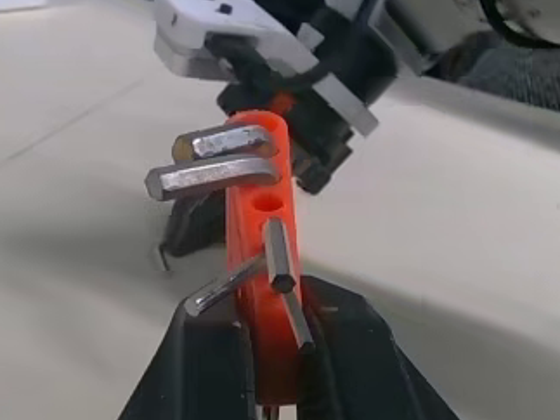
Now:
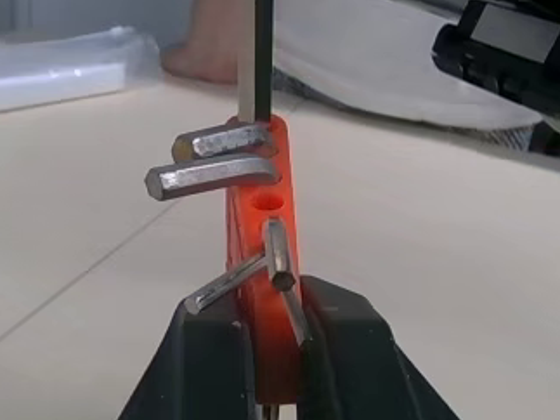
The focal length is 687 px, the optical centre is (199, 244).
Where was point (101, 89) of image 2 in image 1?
[21, 3]
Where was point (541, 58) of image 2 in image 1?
moved
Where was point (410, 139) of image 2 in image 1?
hidden
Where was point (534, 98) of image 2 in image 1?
moved
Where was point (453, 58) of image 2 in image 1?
moved
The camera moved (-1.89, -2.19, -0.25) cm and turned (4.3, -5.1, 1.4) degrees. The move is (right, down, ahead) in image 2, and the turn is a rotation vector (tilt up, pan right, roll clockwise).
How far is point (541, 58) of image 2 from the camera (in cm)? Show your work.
Match in image 1: it moved, so can't triangulate
Depth by eye: about 11.2 cm
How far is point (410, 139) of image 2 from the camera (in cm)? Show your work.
Match in image 1: hidden, so can't triangulate
Depth by eye: about 62.1 cm
